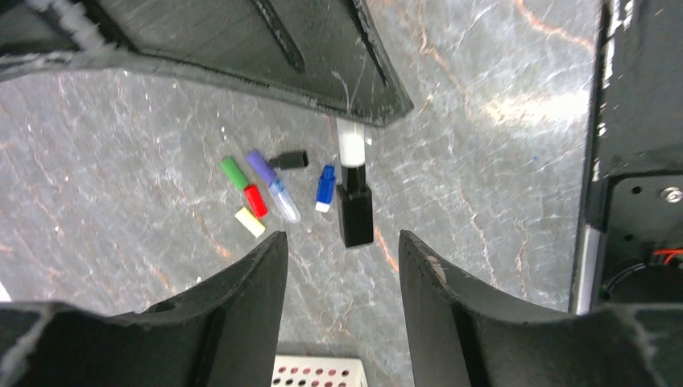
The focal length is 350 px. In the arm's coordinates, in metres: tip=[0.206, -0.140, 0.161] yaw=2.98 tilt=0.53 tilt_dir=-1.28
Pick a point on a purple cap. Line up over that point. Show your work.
Purple cap: pixel (257, 161)
Where the gripper would land: (390, 144)
Gap right in the picture ≈ -0.114 m
Gap up in the picture ≈ -0.019 m
Picture right, in the arm's axes = (cos(yaw), sin(yaw)) = (cos(2.98), sin(2.98)) = (-0.987, 0.161)
Picture up, in the arm's axes = (-sin(yaw), cos(yaw)) = (-0.161, -0.987)
Move = gap right * picture right + gap up * picture up = -0.114 * (-0.987, 0.161) + (-0.019) * (-0.161, -0.987) = (0.116, 0.000) m
Goal = tip + move = (0.206, -0.140) + (0.116, 0.000) = (0.322, -0.140) m
Distance to move = sqrt(0.116^2 + 0.000^2) = 0.116 m
Lined up before moving (within 0.02 m)? 0.116 >= 0.02, so no
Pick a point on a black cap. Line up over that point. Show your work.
Black cap: pixel (290, 160)
Where the gripper would land: (390, 144)
Gap right in the picture ≈ -0.084 m
Gap up in the picture ≈ -0.017 m
Picture right, in the arm's axes = (cos(yaw), sin(yaw)) = (cos(2.98), sin(2.98)) = (-0.987, 0.161)
Picture up, in the arm's axes = (-sin(yaw), cos(yaw)) = (-0.161, -0.987)
Move = gap right * picture right + gap up * picture up = -0.084 * (-0.987, 0.161) + (-0.017) * (-0.161, -0.987) = (0.086, 0.003) m
Goal = tip + move = (0.206, -0.140) + (0.086, 0.003) = (0.292, -0.137) m
Distance to move = sqrt(0.086^2 + 0.003^2) = 0.086 m
Lined up before moving (within 0.02 m)? 0.086 >= 0.02, so no
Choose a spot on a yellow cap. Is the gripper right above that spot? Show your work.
Yellow cap: pixel (250, 222)
Where the gripper would land: (390, 144)
Gap right in the picture ≈ -0.130 m
Gap up in the picture ≈ -0.082 m
Picture right, in the arm's axes = (cos(yaw), sin(yaw)) = (cos(2.98), sin(2.98)) = (-0.987, 0.161)
Picture up, in the arm's axes = (-sin(yaw), cos(yaw)) = (-0.161, -0.987)
Move = gap right * picture right + gap up * picture up = -0.130 * (-0.987, 0.161) + (-0.082) * (-0.161, -0.987) = (0.142, 0.060) m
Goal = tip + move = (0.206, -0.140) + (0.142, 0.060) = (0.348, -0.080) m
Distance to move = sqrt(0.142^2 + 0.060^2) = 0.154 m
Lined up (within 0.02 m)? 0.154 >= 0.02, so no
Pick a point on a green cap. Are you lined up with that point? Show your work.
Green cap: pixel (231, 168)
Where the gripper would land: (390, 144)
Gap right in the picture ≈ -0.141 m
Gap up in the picture ≈ -0.028 m
Picture right, in the arm's axes = (cos(yaw), sin(yaw)) = (cos(2.98), sin(2.98)) = (-0.987, 0.161)
Picture up, in the arm's axes = (-sin(yaw), cos(yaw)) = (-0.161, -0.987)
Move = gap right * picture right + gap up * picture up = -0.141 * (-0.987, 0.161) + (-0.028) * (-0.161, -0.987) = (0.144, 0.005) m
Goal = tip + move = (0.206, -0.140) + (0.144, 0.005) = (0.350, -0.135) m
Distance to move = sqrt(0.144^2 + 0.005^2) = 0.144 m
Lined up (within 0.02 m)? 0.144 >= 0.02, so no
